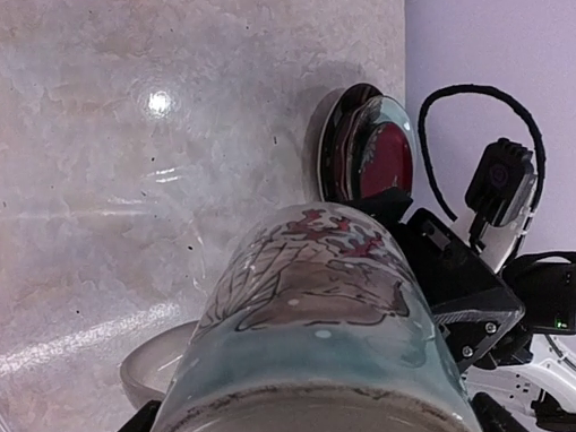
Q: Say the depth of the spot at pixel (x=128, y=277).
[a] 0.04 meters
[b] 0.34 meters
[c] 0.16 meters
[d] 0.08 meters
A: [b]
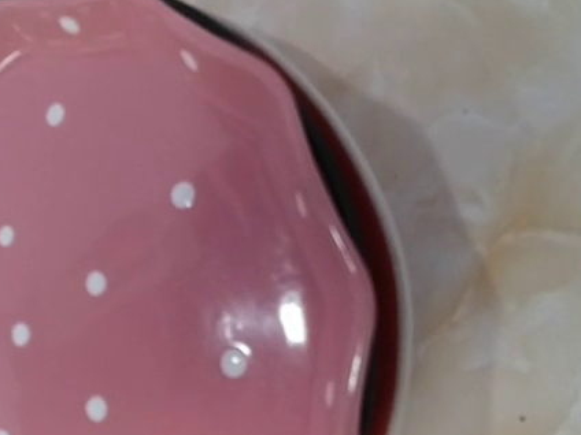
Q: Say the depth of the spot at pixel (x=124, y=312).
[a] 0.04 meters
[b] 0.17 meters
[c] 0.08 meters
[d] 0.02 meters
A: [b]
